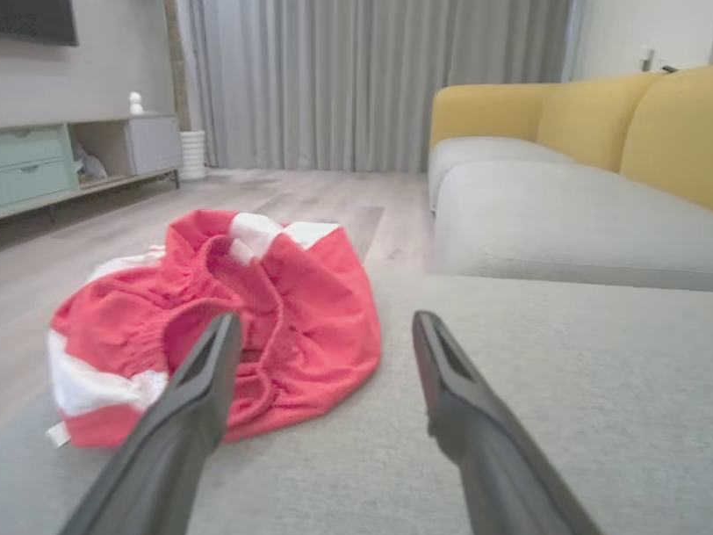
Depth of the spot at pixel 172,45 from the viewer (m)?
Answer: 3.015m.
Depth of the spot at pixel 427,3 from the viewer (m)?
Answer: 3.392m.
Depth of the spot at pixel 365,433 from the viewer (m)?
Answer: 0.250m.
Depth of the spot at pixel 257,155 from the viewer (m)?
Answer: 3.900m.
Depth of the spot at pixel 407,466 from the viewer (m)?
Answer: 0.228m.
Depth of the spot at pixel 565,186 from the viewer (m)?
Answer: 1.064m.
